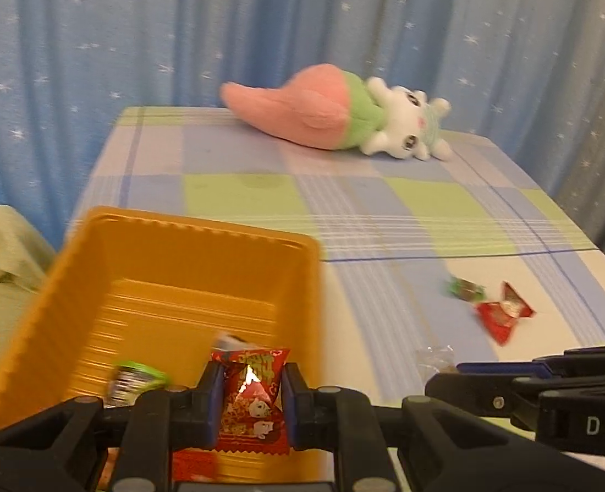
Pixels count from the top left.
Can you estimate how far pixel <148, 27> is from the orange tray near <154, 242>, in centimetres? 52.0 cm
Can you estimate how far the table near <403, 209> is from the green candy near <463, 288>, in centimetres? 16.0 cm
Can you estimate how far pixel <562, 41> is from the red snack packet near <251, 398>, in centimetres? 118.2 cm
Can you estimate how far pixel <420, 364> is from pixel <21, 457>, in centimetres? 35.0 cm
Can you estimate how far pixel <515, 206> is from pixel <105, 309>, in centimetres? 63.5 cm
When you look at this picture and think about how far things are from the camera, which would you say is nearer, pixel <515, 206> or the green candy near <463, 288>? The green candy near <463, 288>
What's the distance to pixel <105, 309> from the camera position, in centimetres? 33.4 cm
